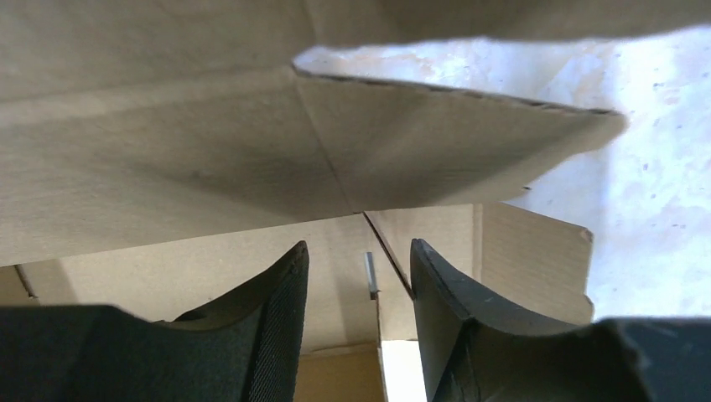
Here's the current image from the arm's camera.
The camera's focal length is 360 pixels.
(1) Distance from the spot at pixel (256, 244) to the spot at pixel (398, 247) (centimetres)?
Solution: Approximately 7.4 cm
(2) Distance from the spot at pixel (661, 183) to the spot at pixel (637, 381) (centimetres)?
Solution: Approximately 21.3 cm
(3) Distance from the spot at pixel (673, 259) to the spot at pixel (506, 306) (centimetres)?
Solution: Approximately 19.3 cm
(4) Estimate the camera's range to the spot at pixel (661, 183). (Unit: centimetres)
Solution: Approximately 19.4 cm
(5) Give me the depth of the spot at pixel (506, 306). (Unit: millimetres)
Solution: Approximately 87 mm
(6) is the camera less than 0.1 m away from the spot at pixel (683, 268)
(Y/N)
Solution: N
